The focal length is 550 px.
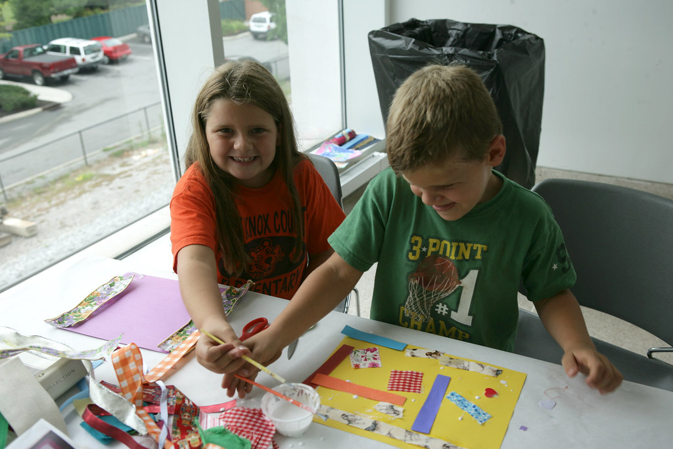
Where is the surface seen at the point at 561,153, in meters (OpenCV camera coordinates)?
(1.41, -0.44, 3.42)

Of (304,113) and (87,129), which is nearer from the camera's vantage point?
(87,129)

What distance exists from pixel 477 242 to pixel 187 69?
154cm

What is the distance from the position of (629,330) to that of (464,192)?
1587mm

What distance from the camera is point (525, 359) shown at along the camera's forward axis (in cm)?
94

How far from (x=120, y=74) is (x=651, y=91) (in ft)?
9.10

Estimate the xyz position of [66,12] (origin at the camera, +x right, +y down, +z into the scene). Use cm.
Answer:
(-91, -71, 184)

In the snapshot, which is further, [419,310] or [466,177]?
[419,310]

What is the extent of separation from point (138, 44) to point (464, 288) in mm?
1665

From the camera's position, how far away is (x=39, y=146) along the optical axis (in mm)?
1854

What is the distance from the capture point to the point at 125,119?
2146mm

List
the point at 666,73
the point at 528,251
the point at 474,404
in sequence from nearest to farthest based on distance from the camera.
the point at 474,404
the point at 528,251
the point at 666,73

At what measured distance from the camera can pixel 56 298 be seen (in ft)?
3.84

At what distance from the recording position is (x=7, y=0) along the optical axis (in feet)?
5.39

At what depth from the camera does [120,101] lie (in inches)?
83.0

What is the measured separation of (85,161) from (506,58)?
1623 mm

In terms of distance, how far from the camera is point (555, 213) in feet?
4.48

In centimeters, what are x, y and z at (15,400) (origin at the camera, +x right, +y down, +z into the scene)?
(-48, 26, 81)

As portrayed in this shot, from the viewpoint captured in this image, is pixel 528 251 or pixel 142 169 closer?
pixel 528 251

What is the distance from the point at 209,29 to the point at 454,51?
3.05ft

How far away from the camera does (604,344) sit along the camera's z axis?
1.35 m

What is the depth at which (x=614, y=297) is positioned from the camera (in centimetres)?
132

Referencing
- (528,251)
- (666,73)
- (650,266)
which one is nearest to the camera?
(528,251)
